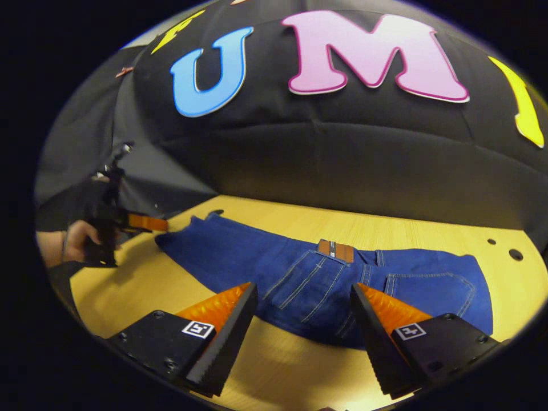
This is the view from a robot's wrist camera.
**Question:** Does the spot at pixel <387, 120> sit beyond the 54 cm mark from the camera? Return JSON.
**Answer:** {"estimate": false}

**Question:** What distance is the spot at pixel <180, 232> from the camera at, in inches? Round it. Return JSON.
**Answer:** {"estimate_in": 17}

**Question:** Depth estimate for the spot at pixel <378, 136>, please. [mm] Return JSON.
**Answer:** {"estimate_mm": 288}

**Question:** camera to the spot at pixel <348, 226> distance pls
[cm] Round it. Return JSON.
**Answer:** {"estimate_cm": 38}

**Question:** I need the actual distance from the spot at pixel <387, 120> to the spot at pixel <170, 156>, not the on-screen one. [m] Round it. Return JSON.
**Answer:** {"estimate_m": 0.71}

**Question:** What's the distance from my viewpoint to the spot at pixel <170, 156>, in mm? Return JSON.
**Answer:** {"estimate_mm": 610}

